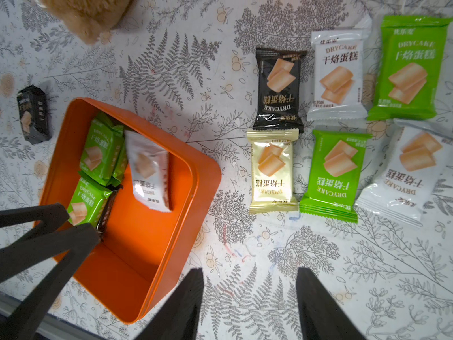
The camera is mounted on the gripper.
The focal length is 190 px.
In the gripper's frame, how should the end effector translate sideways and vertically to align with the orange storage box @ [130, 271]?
Left 6.6 inches; down 5.8 inches

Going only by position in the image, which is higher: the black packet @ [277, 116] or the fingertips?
The black packet @ [277, 116]

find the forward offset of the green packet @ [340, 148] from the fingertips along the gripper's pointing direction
4.3 inches

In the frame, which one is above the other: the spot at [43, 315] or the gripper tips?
The gripper tips

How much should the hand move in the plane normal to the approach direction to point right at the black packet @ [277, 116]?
Right 1.1 inches; up 1.8 inches

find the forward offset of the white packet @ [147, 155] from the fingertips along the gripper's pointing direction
6.0 inches

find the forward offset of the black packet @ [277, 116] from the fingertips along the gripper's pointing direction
5.4 inches

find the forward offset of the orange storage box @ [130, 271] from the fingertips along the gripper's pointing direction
4.5 inches

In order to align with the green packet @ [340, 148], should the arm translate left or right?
Right

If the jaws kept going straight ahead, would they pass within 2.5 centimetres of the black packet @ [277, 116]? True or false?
False

